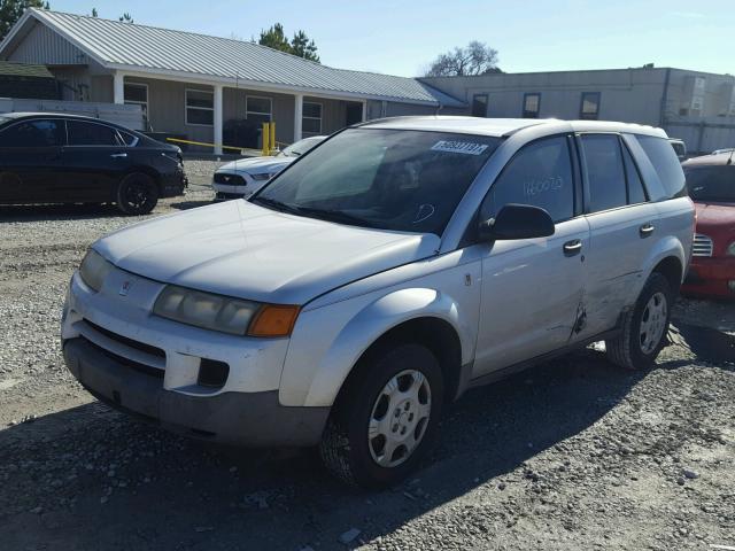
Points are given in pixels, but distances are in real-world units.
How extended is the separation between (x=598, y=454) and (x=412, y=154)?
2.07m

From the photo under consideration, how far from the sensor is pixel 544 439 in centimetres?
421

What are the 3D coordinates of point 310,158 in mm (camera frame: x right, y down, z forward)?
(-390, -799, 4809)

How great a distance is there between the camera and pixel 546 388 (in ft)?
16.6

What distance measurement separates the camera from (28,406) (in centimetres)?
417

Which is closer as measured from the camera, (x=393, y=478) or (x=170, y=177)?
(x=393, y=478)

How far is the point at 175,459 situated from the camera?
3.66 meters

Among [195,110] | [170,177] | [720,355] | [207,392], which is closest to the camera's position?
[207,392]

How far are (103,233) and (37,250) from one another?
1467 mm

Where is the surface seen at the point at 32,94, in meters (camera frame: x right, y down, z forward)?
(-11.98, -6.47, 25.11)

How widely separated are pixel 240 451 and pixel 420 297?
132cm

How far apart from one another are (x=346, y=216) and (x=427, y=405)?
1.14 metres

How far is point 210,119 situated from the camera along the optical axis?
94.4ft

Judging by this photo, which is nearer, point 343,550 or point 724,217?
point 343,550

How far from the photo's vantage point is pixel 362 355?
3232 millimetres

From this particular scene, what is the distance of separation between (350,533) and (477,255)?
1.53 metres

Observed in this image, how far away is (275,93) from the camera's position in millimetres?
30953

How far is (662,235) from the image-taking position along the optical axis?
17.3 feet

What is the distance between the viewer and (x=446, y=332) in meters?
3.61

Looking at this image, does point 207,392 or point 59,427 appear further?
point 59,427

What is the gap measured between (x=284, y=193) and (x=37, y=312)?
277cm

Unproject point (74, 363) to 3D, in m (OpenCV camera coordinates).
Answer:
(-1.44, 0.43, 3.45)

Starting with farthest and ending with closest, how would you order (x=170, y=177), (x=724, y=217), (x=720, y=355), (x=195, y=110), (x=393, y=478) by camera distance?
1. (x=195, y=110)
2. (x=170, y=177)
3. (x=724, y=217)
4. (x=720, y=355)
5. (x=393, y=478)
